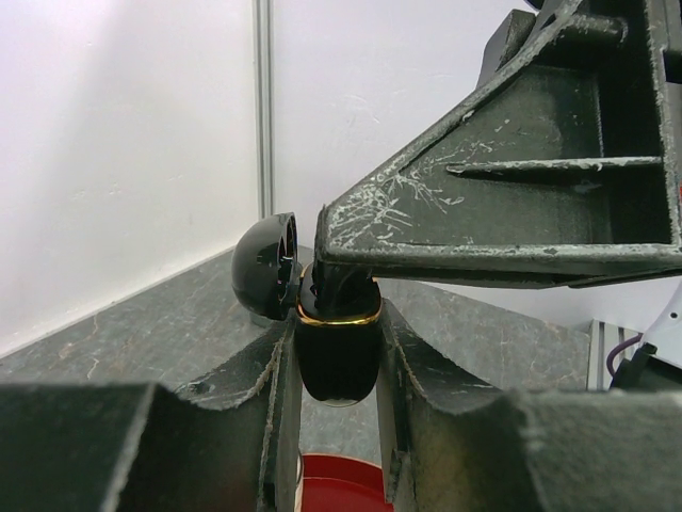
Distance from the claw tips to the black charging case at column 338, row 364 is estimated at 0.038 metres.
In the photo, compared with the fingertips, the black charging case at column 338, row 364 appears lower.
